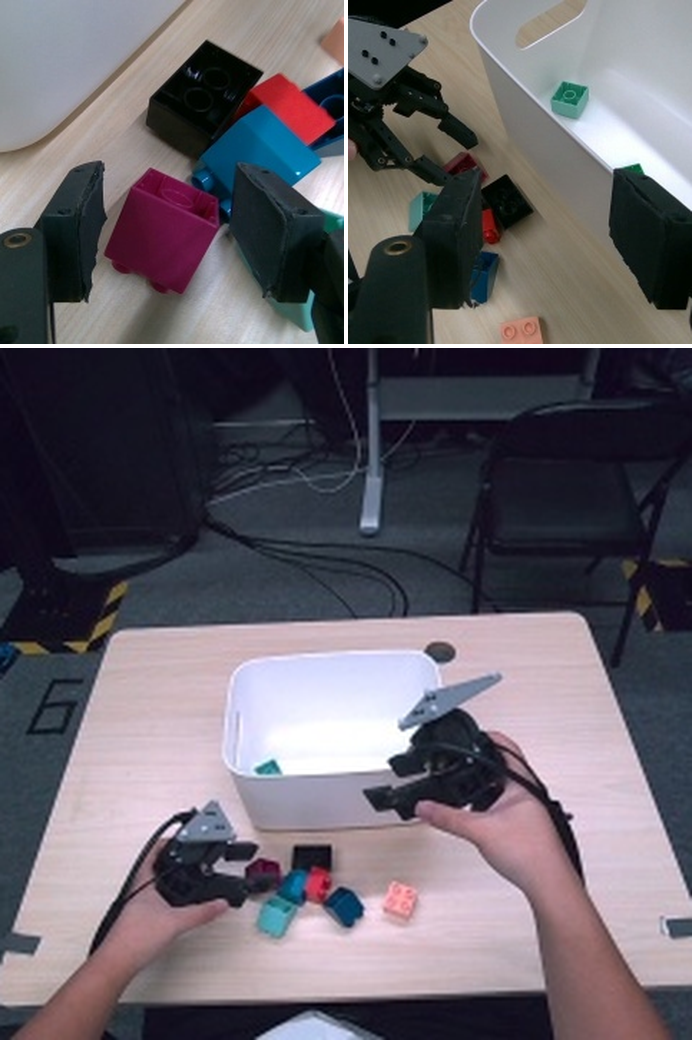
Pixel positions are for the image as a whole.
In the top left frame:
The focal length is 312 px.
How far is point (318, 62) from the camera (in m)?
0.183
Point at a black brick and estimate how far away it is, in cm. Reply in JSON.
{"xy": [204, 92], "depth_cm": 13.8}
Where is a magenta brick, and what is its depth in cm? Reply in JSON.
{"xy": [164, 229], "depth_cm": 9.6}
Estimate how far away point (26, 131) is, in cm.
12.4
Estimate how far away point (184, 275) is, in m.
0.104
